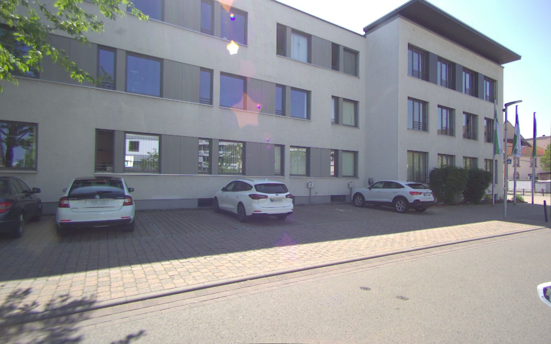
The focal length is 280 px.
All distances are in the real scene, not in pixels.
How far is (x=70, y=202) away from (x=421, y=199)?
13.7 meters

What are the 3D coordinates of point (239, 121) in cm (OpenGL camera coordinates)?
(-194, 261, -1454)

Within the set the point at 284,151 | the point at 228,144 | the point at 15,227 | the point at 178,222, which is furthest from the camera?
the point at 284,151

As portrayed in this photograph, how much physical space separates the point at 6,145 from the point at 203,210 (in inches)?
514

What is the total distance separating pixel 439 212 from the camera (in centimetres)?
1338

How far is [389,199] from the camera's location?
14369 millimetres

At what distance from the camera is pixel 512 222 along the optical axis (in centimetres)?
1075

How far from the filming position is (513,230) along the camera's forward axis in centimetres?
922

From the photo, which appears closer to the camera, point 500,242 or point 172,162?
point 500,242

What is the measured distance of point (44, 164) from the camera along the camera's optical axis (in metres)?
10.4

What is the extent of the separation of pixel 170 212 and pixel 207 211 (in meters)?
1.41

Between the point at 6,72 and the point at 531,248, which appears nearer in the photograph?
the point at 6,72

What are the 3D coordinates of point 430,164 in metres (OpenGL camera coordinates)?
(10.35, 0.63, -19.08)

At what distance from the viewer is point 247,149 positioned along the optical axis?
14.8 metres

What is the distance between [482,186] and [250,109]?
20.2 metres

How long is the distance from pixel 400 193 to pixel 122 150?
12.8 meters

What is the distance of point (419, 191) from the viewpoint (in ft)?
44.4

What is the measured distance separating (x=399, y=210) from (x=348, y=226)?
615cm

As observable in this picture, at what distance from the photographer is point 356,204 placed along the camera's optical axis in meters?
15.9

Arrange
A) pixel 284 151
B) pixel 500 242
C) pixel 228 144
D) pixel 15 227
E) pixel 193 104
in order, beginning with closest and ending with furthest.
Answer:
pixel 15 227
pixel 500 242
pixel 193 104
pixel 228 144
pixel 284 151

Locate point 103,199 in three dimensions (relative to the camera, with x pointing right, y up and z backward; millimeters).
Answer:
(-4210, -596, -6828)

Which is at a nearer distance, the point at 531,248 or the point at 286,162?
the point at 531,248

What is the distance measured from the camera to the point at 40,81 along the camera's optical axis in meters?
10.4
